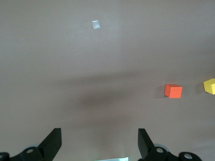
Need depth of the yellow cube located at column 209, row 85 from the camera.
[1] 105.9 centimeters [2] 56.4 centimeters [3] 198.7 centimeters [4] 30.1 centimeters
2
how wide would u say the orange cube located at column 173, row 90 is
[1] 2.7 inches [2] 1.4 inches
1
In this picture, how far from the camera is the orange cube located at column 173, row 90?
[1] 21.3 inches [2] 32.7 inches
1
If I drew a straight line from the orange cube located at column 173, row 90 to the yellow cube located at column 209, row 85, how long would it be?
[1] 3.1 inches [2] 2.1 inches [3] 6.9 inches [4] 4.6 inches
3
